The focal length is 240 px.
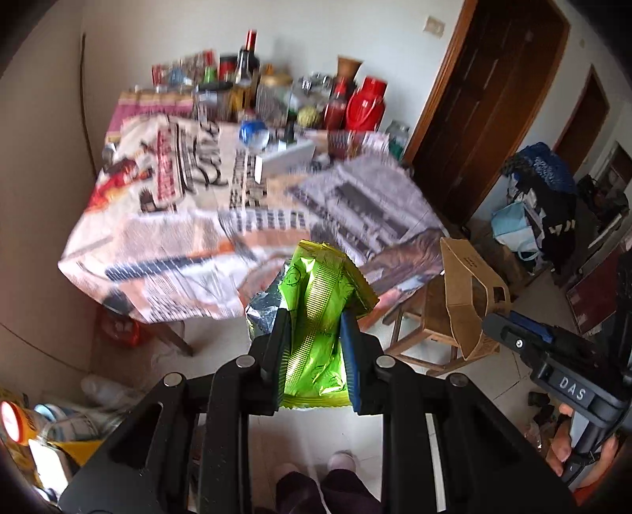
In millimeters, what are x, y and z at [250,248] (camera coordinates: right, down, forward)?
(-99, -10, 356)

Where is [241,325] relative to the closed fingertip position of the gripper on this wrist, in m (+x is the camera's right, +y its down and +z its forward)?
(-0.325, 0.269, 0.850)

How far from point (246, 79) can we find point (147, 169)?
1.273ft

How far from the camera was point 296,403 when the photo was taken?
0.362 ft

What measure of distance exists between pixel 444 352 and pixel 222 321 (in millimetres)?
1116

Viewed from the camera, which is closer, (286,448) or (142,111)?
(142,111)

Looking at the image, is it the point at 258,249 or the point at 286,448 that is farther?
the point at 286,448

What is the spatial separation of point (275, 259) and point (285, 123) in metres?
0.470

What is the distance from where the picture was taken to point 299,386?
4.47 inches

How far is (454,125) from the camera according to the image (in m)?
1.485

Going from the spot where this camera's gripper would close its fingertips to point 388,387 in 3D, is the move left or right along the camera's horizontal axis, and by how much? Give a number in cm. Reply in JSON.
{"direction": "right", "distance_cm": 2.3}

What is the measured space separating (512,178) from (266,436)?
196.1cm

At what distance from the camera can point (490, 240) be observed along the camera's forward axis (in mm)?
1392

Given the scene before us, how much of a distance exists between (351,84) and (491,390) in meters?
1.629

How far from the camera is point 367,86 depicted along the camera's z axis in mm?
543

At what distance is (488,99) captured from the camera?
113.1 cm

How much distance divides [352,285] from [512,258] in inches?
62.57

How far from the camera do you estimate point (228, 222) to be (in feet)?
1.241

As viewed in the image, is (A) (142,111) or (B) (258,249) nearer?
(B) (258,249)

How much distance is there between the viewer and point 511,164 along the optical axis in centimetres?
113.8

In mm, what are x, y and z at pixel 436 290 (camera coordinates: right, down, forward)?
(398, 119, 733)

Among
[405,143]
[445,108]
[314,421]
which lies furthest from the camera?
[445,108]

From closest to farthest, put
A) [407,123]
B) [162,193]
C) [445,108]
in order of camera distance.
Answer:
1. [162,193]
2. [407,123]
3. [445,108]

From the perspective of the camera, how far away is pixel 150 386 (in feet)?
2.329

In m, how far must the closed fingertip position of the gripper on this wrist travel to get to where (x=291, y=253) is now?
0.237

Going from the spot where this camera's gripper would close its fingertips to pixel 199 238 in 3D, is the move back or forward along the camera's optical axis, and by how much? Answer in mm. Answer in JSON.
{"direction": "forward", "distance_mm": 219}

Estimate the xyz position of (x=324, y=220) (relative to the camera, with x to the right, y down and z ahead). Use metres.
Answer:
(0.014, -0.059, 0.419)
